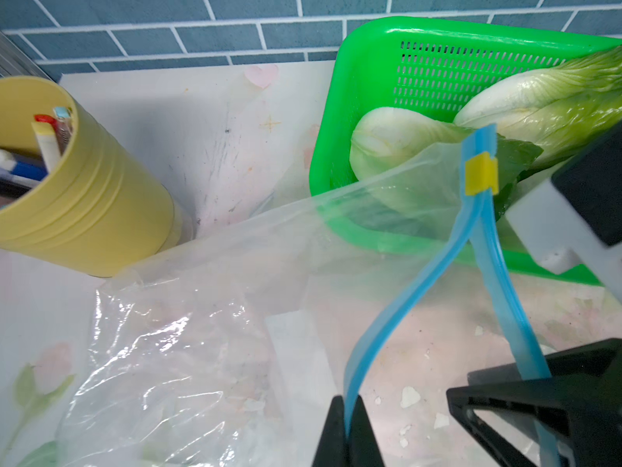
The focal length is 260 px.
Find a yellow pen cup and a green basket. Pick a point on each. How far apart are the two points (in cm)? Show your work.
Yellow pen cup: at (99, 215), depth: about 20.0 cm
Green basket: at (418, 64), depth: about 32.0 cm
Gap in the image plane: about 33.4 cm
Depth gap = 32.0 - 20.0 = 12.0 cm
Total distance = sqrt(gap in the image plane^2 + depth gap^2) = sqrt(33.4^2 + 12.0^2) = 35.5 cm
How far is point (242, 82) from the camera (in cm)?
39.7
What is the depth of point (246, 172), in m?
0.347
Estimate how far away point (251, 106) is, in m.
0.384
